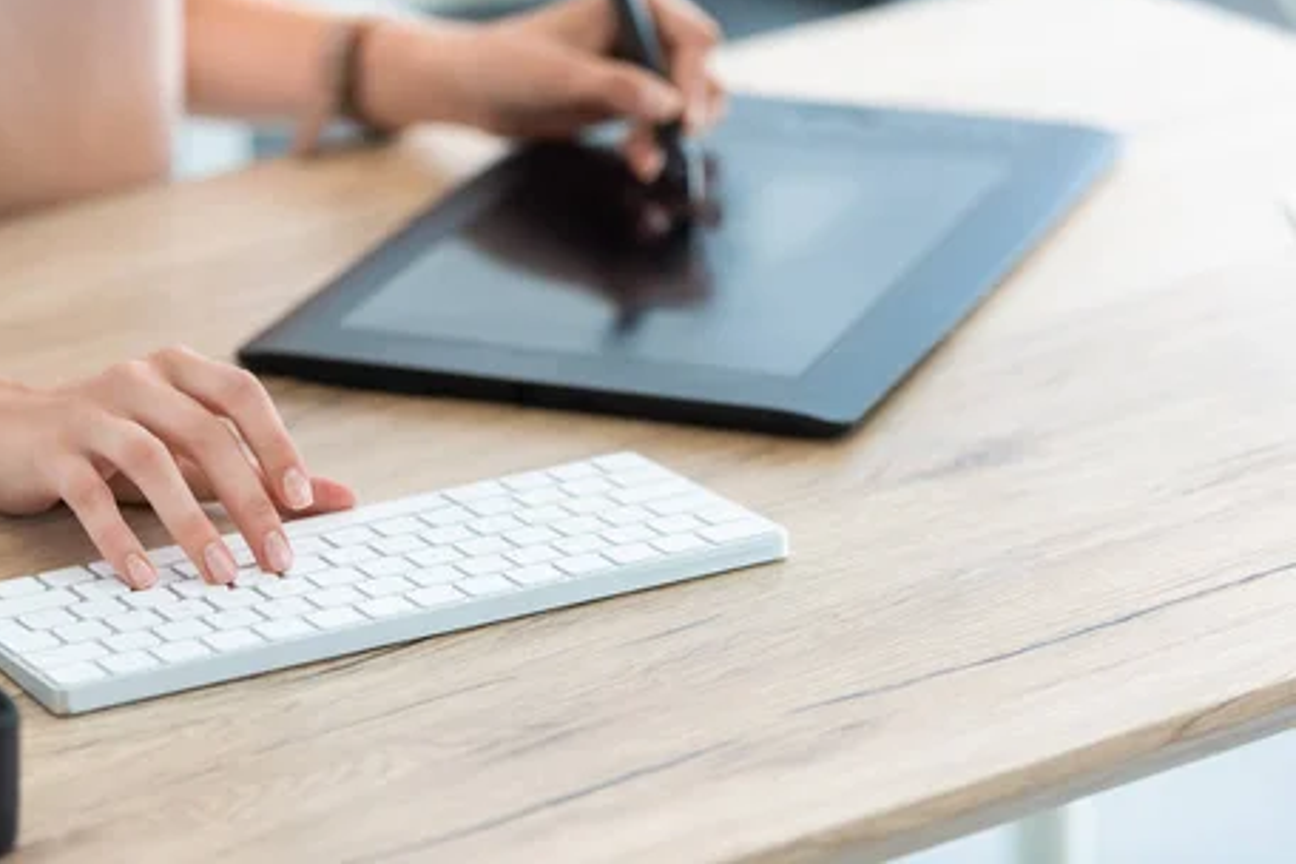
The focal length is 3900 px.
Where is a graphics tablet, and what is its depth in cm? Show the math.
Pixel: (720, 297)
Edges: (243, 356), (1104, 169)
Size in the image = √((1104 - 243)² + (356 - 169)²) = 881 px
Actual size ≈ 36.1 cm
Distance from the camera = focal length × actual size / size in the image = 3900 × 36.1 / 881 = 159.8 cm
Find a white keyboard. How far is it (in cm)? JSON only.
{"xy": [359, 584], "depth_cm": 131.2}
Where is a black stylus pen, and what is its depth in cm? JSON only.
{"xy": [643, 55], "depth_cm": 176.8}
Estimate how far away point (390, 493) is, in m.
1.409
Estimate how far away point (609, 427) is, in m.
1.466
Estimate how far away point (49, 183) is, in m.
1.887
